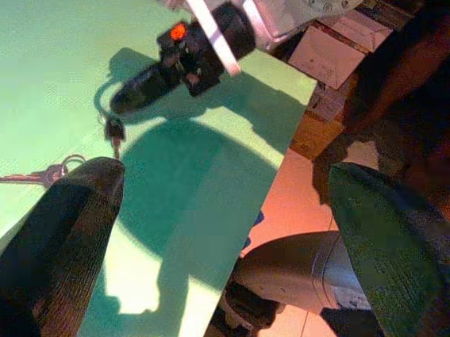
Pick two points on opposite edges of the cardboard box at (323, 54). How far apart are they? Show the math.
Real size: about 16.6 cm
Opposite edges: (300, 41), (353, 71)
Size in pixels = sqrt((353 - 300)^2 + (71 - 41)^2) = 61 px
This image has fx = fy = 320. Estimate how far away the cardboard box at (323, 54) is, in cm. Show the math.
Distance = focal length * real size / size in pixels = 320 * 16.6 / 61 = 87.1 cm
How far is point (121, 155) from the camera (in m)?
0.286
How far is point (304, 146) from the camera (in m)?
1.064
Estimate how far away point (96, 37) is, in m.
0.368
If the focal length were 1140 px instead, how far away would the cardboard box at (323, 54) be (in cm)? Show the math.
Distance = focal length * real size / size in pixels = 1140 * 16.6 / 61 = 310.2 cm
